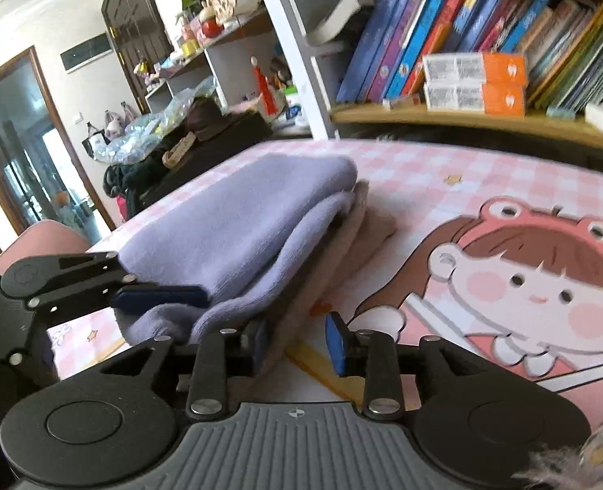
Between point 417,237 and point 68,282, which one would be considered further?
point 417,237

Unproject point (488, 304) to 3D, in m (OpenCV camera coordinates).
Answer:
(0.112, 0.035, 0.153)

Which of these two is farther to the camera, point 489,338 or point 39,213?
point 39,213

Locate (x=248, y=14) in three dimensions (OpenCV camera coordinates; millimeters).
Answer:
(-109, -491, 500)

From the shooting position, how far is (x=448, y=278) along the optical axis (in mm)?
182

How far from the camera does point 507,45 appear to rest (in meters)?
0.266

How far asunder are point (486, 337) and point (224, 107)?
2.827ft

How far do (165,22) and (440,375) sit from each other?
1822 mm

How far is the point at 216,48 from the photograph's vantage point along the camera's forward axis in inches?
28.79

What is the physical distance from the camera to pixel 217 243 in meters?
0.190

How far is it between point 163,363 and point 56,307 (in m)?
0.110

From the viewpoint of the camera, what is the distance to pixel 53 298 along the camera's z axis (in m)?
0.123

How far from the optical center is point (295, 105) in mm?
612

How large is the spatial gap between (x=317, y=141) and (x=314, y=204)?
1.193 feet

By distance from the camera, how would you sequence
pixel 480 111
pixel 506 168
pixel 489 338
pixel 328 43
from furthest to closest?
pixel 328 43 → pixel 480 111 → pixel 506 168 → pixel 489 338

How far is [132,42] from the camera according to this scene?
5.235 feet

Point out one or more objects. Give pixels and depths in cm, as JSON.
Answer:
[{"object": "pink checked mat", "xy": [466, 179], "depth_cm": 27.5}, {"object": "frog hat", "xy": [537, 228], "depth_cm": 18.6}, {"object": "folded lavender garment", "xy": [240, 228], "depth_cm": 19.4}]

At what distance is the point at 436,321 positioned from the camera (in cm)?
16.0
